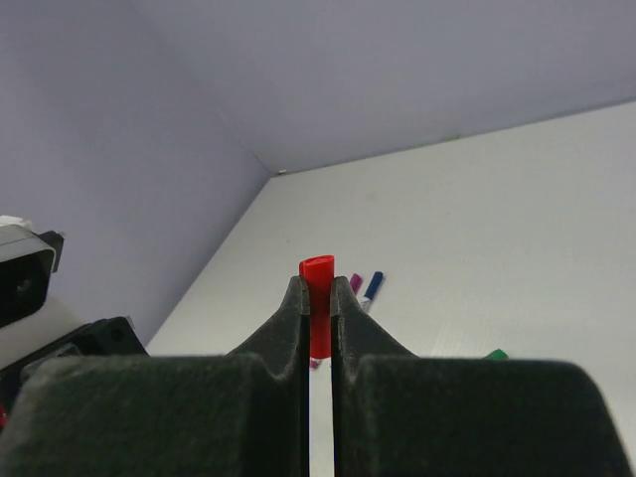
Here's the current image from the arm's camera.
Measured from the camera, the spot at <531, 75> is 541 mm away.
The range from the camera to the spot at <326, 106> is 765 mm.
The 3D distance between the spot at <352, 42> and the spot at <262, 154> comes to 412 mm.
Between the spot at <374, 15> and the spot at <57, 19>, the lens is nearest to the spot at <374, 15>.
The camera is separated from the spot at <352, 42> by 632 mm.
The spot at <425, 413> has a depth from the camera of 32 mm.
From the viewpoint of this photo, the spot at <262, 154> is 976 mm away.
